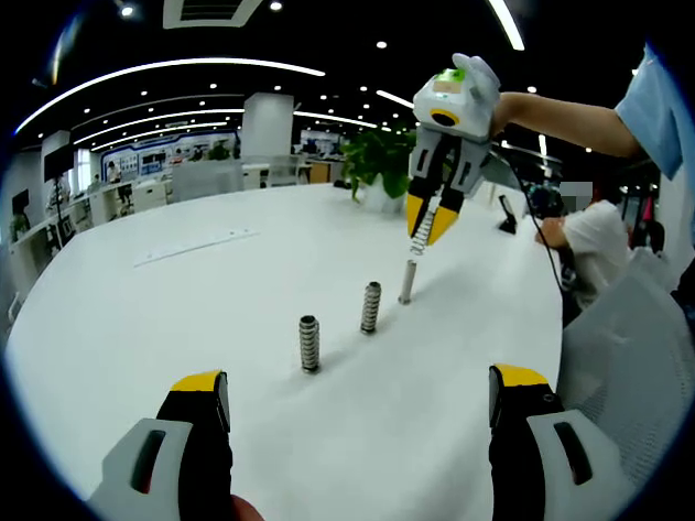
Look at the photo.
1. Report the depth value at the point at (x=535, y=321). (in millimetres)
258mm
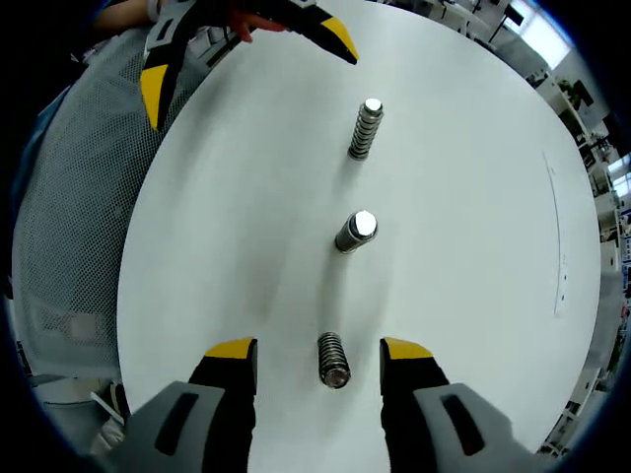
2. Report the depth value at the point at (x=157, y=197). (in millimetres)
156mm
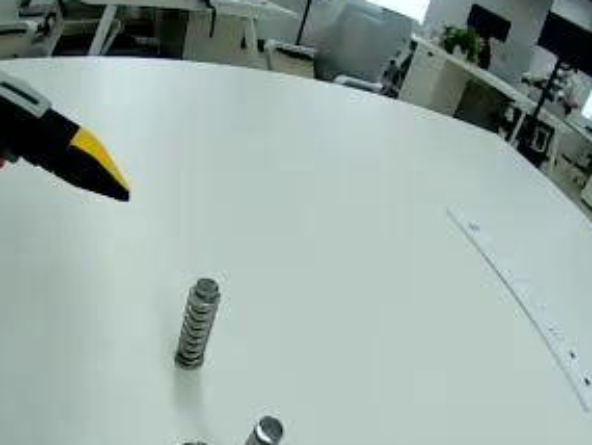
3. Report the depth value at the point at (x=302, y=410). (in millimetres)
233mm
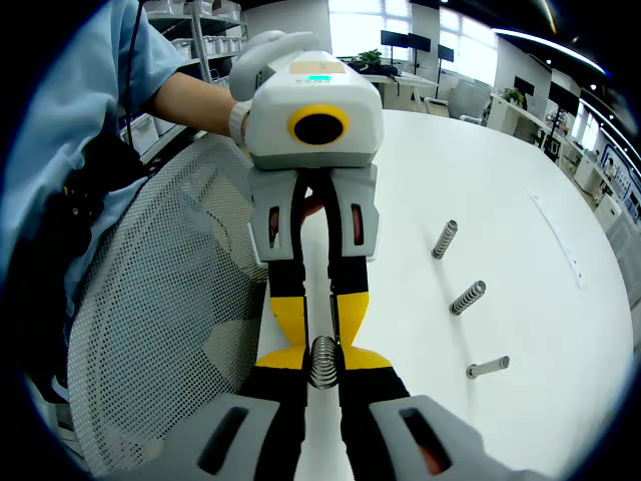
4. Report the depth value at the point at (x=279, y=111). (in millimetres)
77mm
